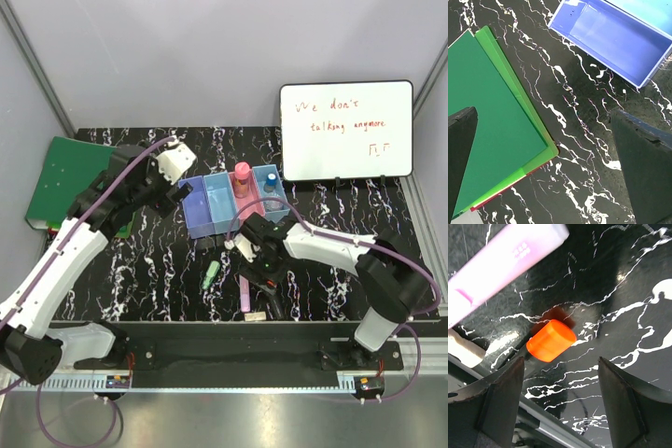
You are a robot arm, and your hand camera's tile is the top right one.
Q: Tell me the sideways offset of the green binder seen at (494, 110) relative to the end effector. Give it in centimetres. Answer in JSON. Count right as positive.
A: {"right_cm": -10.4}
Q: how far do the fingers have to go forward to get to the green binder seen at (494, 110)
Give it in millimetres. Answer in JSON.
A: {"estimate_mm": 182}
